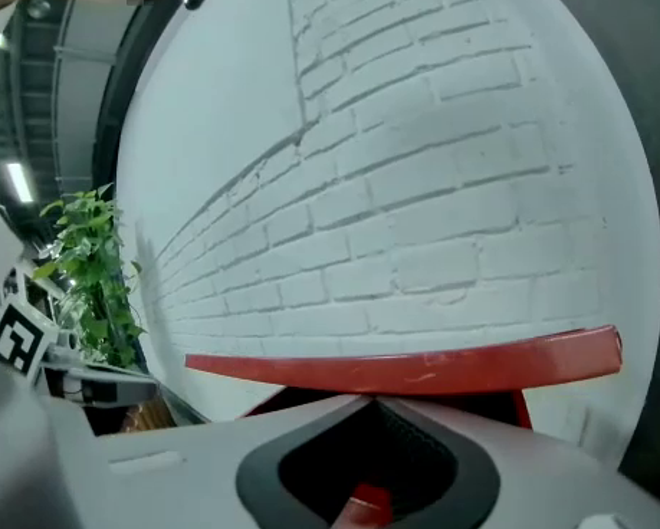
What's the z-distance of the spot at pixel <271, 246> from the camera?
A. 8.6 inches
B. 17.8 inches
B. 17.8 inches
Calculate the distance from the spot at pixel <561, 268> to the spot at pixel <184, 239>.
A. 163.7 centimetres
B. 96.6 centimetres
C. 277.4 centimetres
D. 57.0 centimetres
B. 96.6 centimetres
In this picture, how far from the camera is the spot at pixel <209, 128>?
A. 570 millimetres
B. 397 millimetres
A. 570 millimetres
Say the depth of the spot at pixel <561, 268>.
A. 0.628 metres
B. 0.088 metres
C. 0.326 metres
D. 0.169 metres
D. 0.169 metres
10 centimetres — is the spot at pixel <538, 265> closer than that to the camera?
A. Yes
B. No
B. No
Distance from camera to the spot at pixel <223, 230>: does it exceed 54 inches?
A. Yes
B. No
B. No
